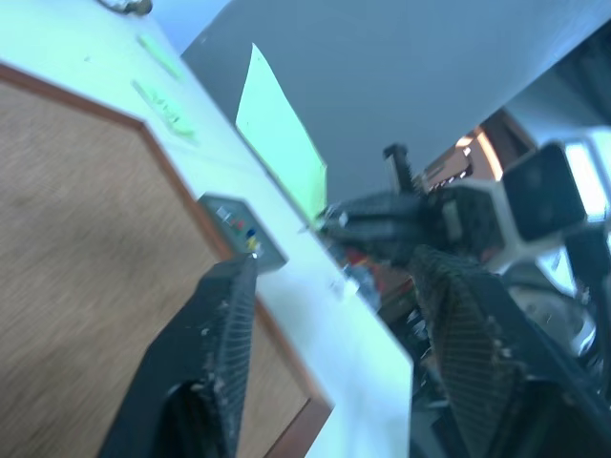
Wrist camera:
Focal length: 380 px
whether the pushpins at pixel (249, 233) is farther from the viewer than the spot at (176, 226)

Yes

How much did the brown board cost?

The photo can't show what the brown board cost.

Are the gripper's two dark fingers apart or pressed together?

The two dark fingers are apart, with a gap between them.

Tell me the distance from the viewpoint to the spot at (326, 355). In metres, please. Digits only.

0.364

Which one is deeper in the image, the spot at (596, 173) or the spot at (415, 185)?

spot at (415, 185)

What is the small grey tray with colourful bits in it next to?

It is next to the wooden-framed edge of the brown board.

